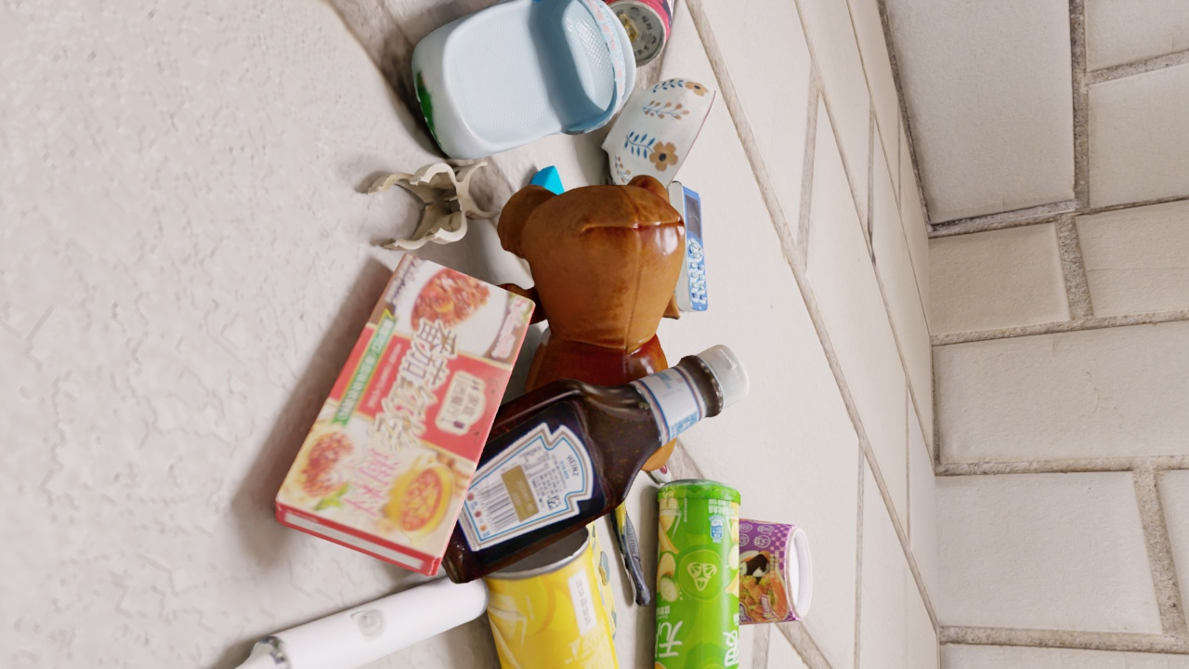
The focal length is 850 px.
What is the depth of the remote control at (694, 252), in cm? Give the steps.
Opposite edges: (677, 180), (687, 312)
Real size across the line of sight ≈ 12.9 cm
Size in the image = √((687 - 677)² + (312 - 180)²) = 132 px
Distance = focal length × real size / size in the image = 850 × 12.9 / 132 = 83.1 cm
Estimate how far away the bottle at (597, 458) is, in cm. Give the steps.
Opposite edges: (453, 530), (747, 382)
Real size across the line of sight ≈ 18.0 cm
Size in the image = √((747 - 453)² + (530 - 382)²) = 329 px
Distance = focal length × real size / size in the image = 850 × 18.0 / 329 = 46.5 cm
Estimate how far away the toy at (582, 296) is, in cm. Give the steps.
Opposite edges: (590, 186), (590, 385)
Real size across the line of sight ≈ 12.5 cm
Size in the image = 385 - 186 = 199 px
Distance = focal length × real size / size in the image = 850 × 12.5 / 199 = 53.4 cm
